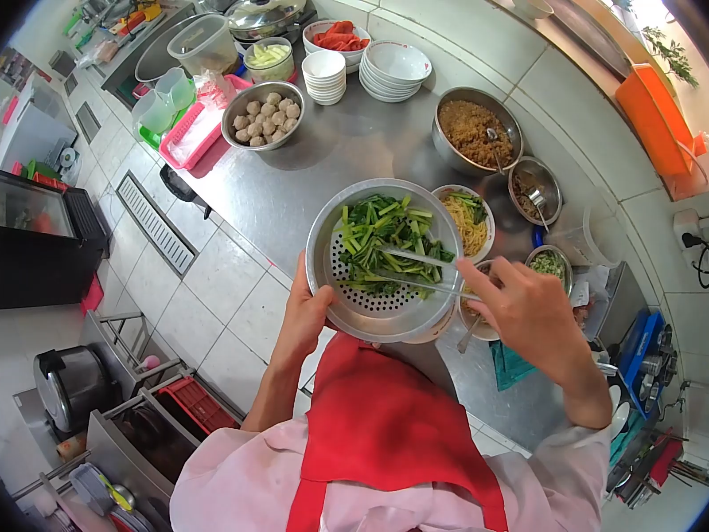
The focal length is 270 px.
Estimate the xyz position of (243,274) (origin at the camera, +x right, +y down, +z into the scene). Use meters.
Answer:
(-0.636, 0.049, 1.476)

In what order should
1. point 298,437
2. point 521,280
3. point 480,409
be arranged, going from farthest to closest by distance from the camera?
point 480,409
point 298,437
point 521,280

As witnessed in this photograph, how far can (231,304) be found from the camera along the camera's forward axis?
1454 mm

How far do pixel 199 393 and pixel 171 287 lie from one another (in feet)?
2.317

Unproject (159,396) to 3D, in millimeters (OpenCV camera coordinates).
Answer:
(-976, 645, 977)

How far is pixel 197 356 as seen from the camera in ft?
4.792

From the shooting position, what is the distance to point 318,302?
0.324 meters

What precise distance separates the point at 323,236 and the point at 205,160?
464mm

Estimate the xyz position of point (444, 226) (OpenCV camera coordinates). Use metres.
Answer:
(0.133, -0.058, 0.386)

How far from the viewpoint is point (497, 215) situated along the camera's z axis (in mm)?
650

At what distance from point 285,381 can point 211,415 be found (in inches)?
48.68

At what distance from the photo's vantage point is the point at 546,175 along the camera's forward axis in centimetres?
56.5

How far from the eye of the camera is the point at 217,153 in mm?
584

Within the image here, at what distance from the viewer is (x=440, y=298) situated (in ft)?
1.351

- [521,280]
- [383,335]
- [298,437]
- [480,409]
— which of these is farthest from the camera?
[480,409]

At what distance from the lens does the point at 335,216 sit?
1.223ft

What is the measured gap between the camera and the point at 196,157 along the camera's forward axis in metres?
0.558

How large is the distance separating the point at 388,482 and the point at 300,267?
269mm

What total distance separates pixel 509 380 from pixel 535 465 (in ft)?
1.138

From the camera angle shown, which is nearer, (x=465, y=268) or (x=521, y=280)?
(x=521, y=280)

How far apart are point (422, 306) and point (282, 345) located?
0.215 m

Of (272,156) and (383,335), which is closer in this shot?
(383,335)

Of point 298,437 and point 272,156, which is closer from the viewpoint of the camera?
point 298,437
